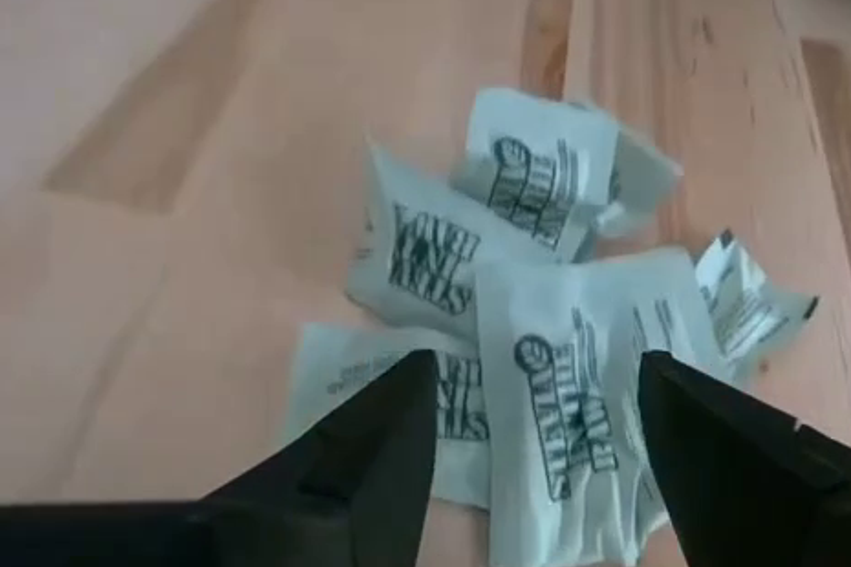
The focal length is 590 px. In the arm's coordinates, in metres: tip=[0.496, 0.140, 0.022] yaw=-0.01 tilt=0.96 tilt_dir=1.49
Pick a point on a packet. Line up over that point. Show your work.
Packet: at (432, 233)
Going straight down, the gripper lands at: (536, 398)
Offset right in the image ~ -0.023 m
Offset up in the image ~ 0.037 m
Image right, in the arm's axes = (cos(yaw), sin(yaw)) = (cos(-0.01), sin(-0.01)) = (1.000, -0.010)
Image up, in the arm's axes = (-sin(yaw), cos(yaw)) = (0.010, 1.000)
Move = offset right * image right + offset up * image up = -0.023 * (1.000, -0.010) + 0.037 * (0.010, 1.000) = (-0.023, 0.037) m
Target = tip + move = (0.496, 0.140) + (-0.023, 0.037) = (0.473, 0.177) m
Length of the move = sqrt((-0.023)**2 + 0.037**2) = 0.044 m
Lined up before moving (within 0.02 m)? 0.044 >= 0.02, so no
